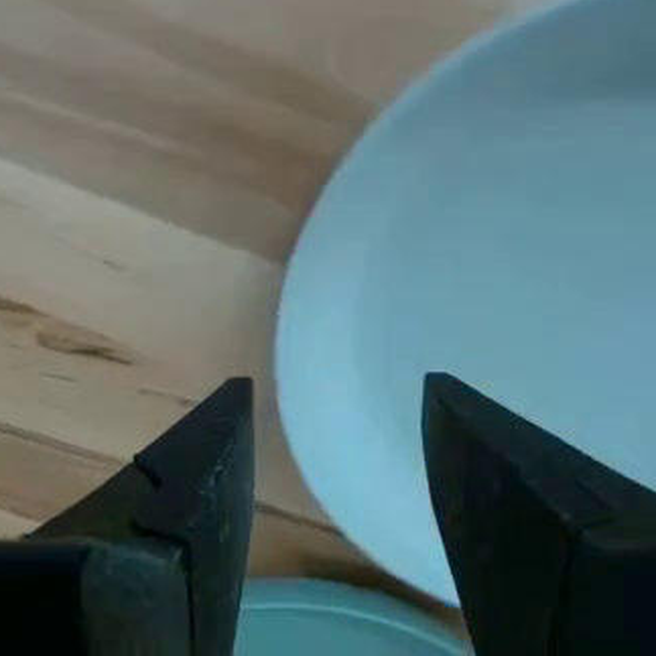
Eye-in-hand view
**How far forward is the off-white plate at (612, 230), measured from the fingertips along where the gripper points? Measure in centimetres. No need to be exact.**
8 centimetres

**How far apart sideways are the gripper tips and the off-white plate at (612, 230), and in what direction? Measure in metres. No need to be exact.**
right by 0.08 metres

